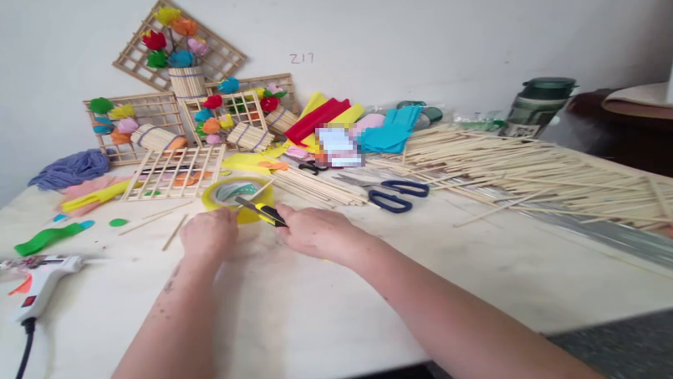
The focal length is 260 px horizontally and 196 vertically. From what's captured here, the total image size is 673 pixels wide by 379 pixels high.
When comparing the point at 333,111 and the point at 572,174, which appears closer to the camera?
the point at 572,174

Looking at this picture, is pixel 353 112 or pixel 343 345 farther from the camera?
pixel 353 112

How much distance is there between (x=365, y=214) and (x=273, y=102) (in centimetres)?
42.6

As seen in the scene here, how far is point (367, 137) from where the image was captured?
0.67 metres

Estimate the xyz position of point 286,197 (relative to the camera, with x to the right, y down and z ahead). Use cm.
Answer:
(-9.4, 2.0, 48.3)

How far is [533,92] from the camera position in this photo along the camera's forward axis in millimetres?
643

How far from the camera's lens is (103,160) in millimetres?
536

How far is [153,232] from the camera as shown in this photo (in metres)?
0.38

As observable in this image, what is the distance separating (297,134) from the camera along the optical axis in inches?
23.51

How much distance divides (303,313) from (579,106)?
53.24 inches

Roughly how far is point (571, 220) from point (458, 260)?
198 millimetres

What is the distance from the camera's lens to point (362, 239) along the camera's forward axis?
0.27 meters

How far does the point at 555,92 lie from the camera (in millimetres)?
624

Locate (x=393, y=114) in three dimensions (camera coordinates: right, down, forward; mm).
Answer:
(151, -277, 769)

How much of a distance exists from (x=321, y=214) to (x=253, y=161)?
350 mm

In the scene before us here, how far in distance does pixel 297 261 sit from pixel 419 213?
22.2cm

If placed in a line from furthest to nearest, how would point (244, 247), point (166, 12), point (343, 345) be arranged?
point (166, 12), point (244, 247), point (343, 345)

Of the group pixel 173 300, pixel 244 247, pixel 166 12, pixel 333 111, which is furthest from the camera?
pixel 333 111

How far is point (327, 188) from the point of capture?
51.0cm

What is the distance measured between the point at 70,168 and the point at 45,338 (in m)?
0.51

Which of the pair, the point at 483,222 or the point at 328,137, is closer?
the point at 483,222

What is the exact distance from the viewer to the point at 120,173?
535 millimetres

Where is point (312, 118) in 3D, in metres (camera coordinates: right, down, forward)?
(-0.060, -0.239, 0.655)
